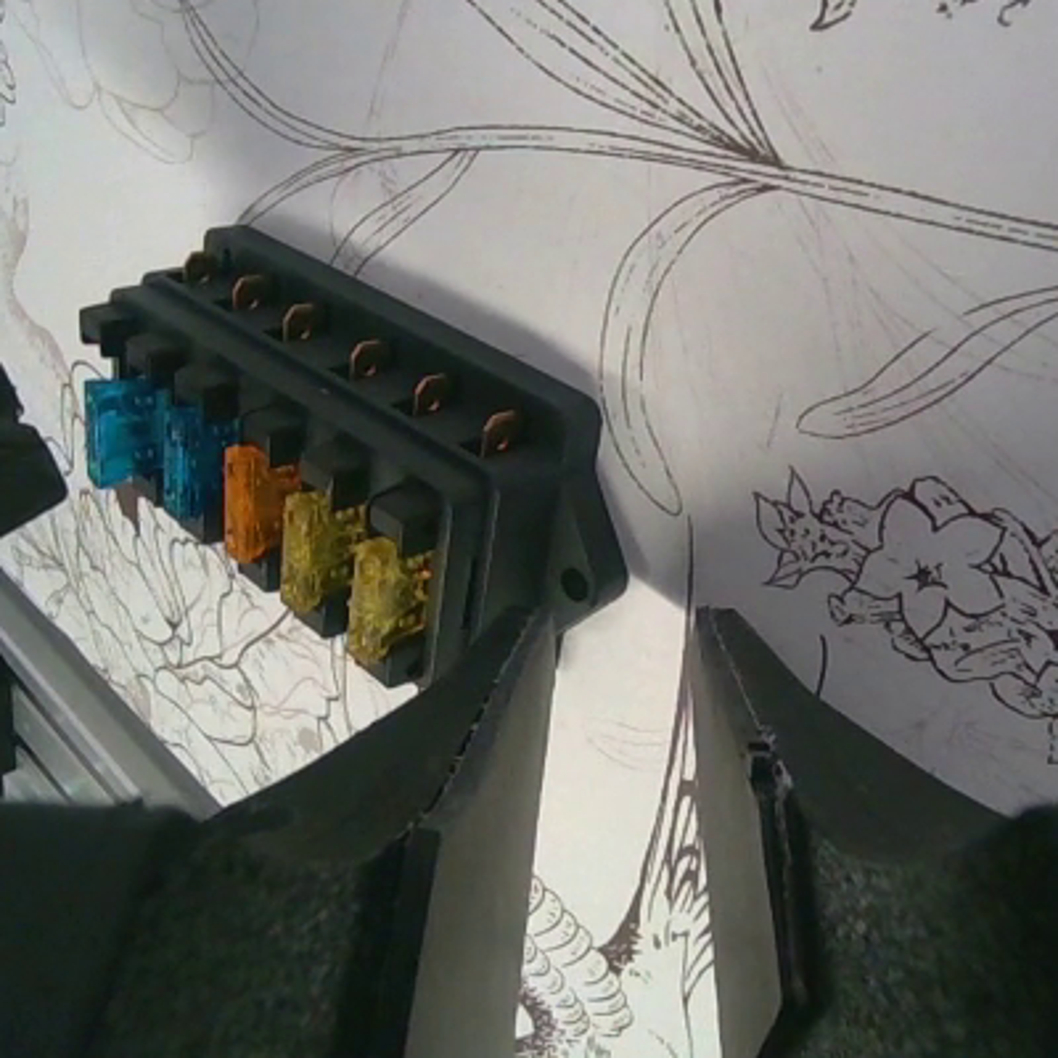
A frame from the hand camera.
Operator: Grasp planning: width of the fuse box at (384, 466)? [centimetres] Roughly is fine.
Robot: 5 centimetres.
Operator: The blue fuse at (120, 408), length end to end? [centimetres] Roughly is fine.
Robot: 2 centimetres.
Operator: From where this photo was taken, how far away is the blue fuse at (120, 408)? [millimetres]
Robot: 171 millimetres.
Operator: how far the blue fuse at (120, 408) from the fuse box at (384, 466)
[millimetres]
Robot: 56 millimetres.
